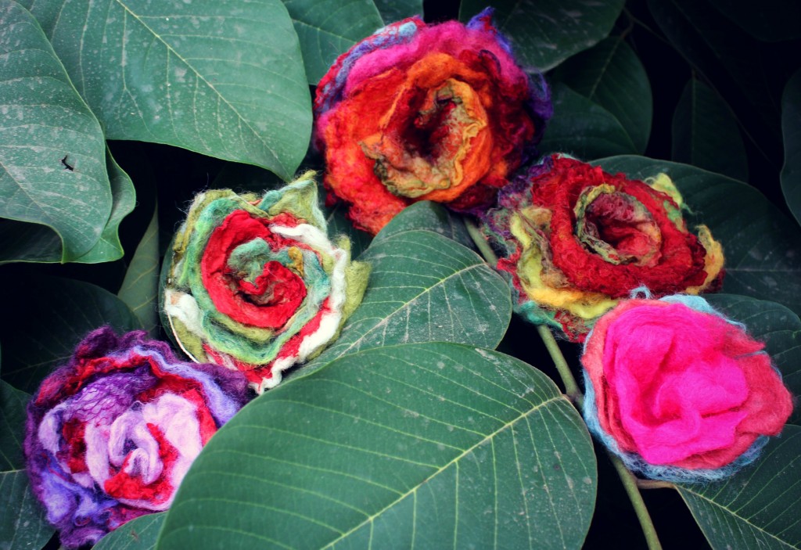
farther of the pink wool rosette at (680,389) and the orange felted flower at (425,117)	the orange felted flower
the felted flower at (595,242) observed depth	37.6 cm
the pink wool rosette at (680,389) breadth	7.4 cm
width of the orange felted flower at (425,117)	9.4 cm
the large green leaf at (425,298) depth from viewpoint	37.0 cm
